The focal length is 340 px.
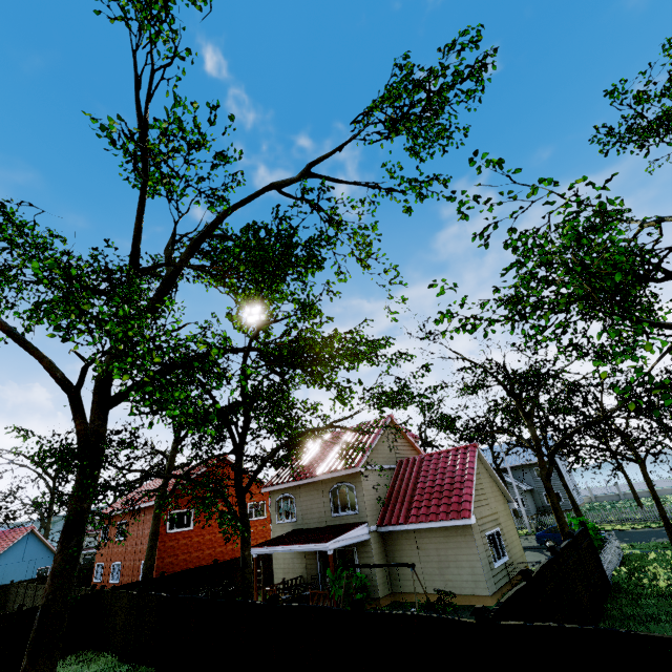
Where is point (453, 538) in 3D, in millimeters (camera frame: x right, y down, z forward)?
(5474, 9451, 15711)

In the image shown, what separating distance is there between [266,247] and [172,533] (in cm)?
2545

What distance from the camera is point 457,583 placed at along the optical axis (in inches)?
595

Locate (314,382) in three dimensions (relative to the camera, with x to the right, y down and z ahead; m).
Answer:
(-1.05, 2.27, 16.31)

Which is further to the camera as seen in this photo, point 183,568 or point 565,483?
point 565,483

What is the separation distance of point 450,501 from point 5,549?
144 ft

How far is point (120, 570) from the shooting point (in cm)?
2692

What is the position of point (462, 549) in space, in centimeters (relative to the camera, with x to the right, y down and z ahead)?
(577, 975, 1533)

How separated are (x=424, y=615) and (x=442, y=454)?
543 inches

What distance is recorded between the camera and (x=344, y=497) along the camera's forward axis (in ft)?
69.5

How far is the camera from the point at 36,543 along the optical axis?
37.3 m

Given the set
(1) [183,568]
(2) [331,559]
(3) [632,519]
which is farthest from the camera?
(3) [632,519]

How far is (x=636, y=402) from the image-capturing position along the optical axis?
2266 cm

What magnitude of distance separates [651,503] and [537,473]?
1114 centimetres

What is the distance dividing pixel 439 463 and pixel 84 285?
21.8m

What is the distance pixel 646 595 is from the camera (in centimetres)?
1242

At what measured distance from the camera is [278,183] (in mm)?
15984

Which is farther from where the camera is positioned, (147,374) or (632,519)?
(632,519)

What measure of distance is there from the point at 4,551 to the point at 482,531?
149 feet

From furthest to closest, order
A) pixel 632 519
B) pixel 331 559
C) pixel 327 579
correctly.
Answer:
pixel 632 519
pixel 327 579
pixel 331 559

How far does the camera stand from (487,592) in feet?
46.8

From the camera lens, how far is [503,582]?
1548 centimetres
